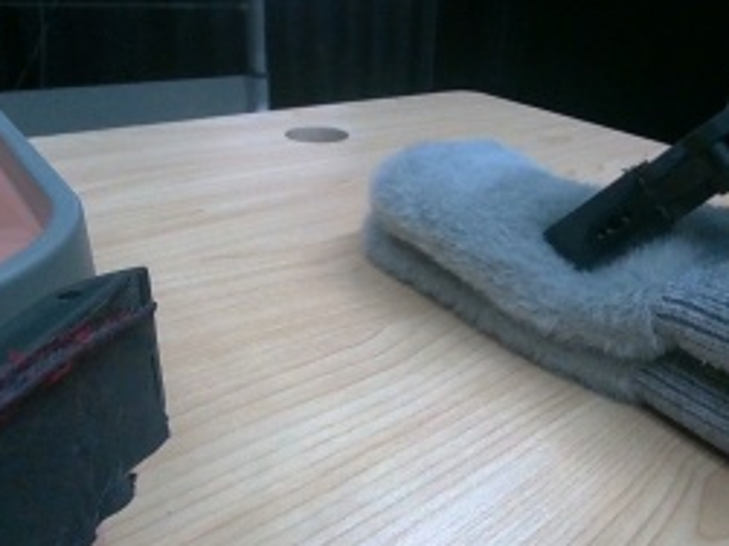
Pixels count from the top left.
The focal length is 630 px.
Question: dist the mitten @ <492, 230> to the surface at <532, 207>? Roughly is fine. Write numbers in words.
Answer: two centimetres

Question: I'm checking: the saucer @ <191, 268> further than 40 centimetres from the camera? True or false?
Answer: saucer not found

